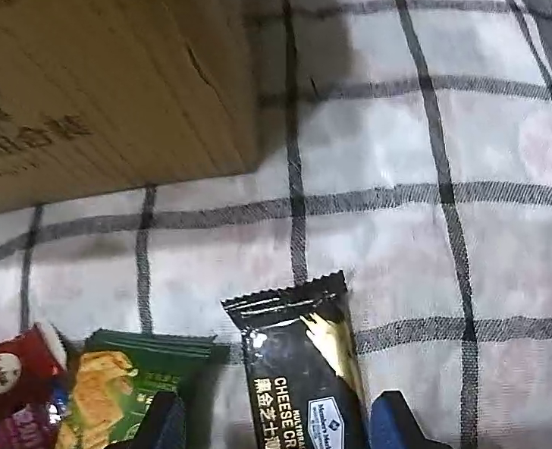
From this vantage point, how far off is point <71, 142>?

About 15.1 cm.

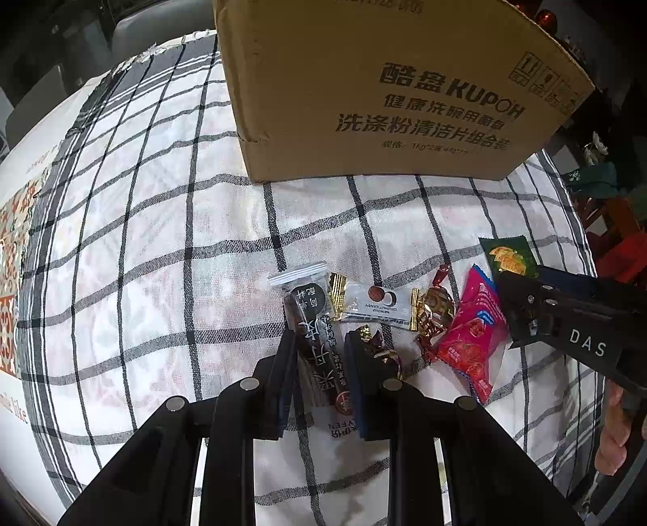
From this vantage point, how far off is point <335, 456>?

About 11.8 cm.

